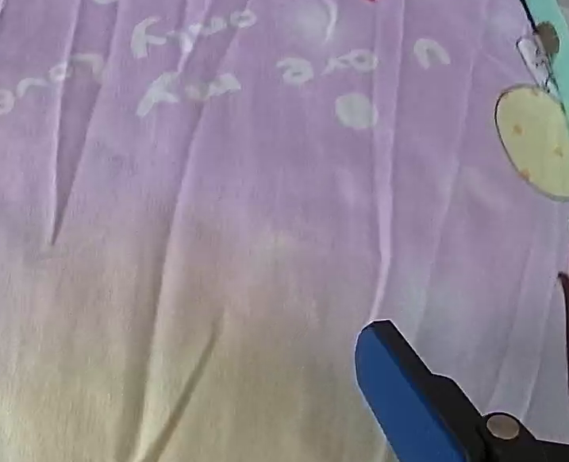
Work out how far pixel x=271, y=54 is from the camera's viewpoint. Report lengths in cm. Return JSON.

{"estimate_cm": 20.7}

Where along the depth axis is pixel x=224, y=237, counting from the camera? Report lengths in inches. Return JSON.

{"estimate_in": 6.6}

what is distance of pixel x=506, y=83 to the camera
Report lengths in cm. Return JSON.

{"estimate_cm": 22.5}

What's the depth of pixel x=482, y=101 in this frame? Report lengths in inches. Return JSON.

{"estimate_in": 8.5}

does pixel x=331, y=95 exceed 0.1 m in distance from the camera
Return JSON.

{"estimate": true}

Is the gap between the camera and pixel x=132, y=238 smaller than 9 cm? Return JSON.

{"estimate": false}

